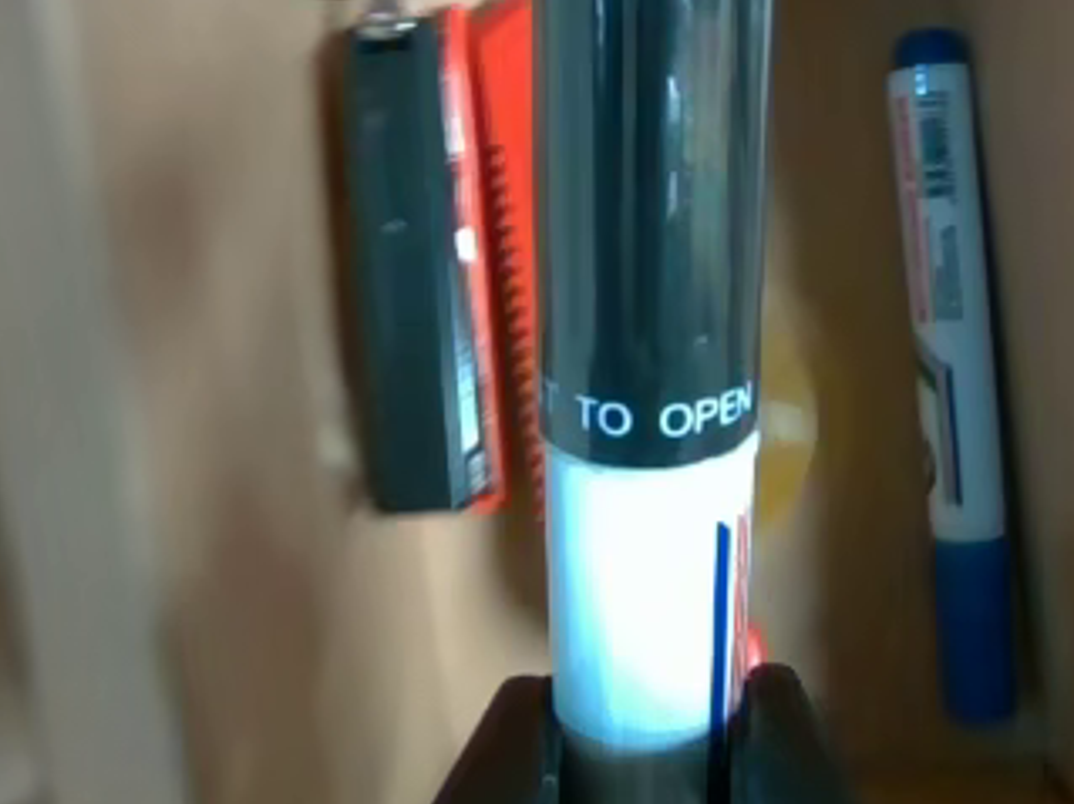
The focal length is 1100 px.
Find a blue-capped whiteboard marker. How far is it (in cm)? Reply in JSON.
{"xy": [930, 65], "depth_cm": 21.6}
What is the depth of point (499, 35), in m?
0.205
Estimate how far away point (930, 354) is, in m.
0.221
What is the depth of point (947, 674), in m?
0.224
